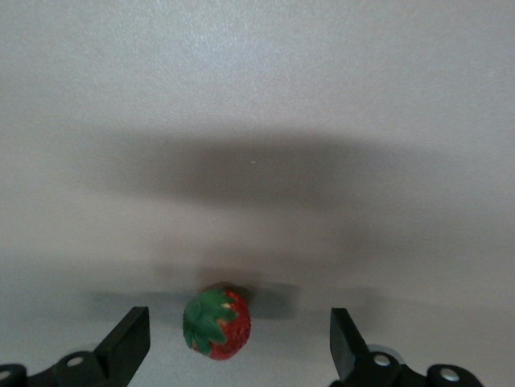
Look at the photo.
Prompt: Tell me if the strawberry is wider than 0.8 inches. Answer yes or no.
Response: Yes.

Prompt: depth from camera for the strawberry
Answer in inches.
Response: 6

